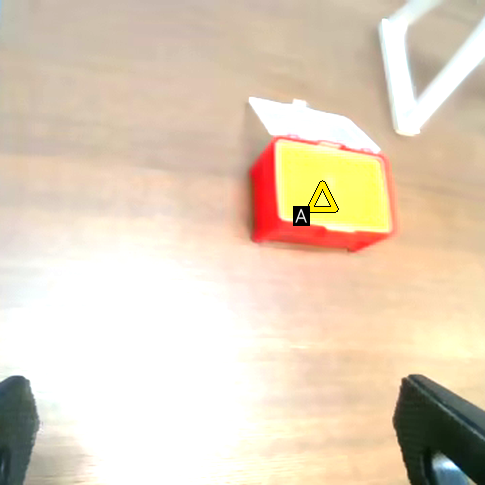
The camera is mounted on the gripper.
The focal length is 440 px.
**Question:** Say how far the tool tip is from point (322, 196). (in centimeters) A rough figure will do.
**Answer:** 33

